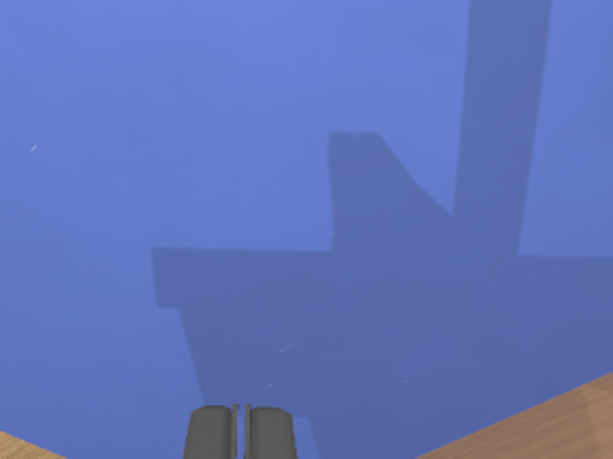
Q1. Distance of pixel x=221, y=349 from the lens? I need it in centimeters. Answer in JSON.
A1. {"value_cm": 42.0}

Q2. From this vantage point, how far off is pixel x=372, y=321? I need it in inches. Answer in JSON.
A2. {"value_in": 16.1}

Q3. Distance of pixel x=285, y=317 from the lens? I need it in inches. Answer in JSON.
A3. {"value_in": 15.9}

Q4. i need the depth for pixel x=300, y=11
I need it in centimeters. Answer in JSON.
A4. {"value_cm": 28.2}

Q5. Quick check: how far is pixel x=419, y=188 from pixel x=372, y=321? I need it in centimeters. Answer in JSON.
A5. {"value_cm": 8.9}

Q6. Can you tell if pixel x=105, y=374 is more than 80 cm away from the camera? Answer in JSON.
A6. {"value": false}

